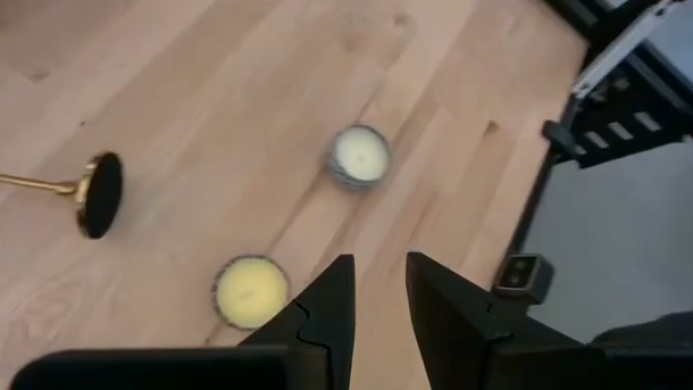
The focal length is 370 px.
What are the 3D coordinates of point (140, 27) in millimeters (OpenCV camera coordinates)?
(-196, -158, 347)

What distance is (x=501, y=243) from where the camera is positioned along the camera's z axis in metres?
0.435

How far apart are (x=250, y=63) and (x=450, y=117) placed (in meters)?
0.241

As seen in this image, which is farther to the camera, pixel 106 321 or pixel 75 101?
pixel 75 101

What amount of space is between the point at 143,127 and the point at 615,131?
0.759 metres

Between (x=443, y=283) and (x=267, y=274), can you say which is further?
(x=267, y=274)

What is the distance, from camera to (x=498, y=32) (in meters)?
0.522

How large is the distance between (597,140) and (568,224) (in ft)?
1.063

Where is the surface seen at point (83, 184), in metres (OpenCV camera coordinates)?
(-0.175, -0.007, 0.242)

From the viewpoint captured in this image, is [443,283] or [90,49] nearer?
[443,283]

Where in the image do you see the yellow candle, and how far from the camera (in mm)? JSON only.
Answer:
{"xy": [251, 291], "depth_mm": 298}

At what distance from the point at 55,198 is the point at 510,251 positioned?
18.06 inches

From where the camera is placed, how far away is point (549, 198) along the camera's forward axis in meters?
0.481

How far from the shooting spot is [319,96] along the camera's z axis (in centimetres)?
39.7

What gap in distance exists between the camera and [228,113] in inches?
14.08

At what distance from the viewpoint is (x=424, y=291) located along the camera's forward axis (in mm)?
87

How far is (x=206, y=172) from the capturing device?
13.26 inches

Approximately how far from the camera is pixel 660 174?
5.763 feet
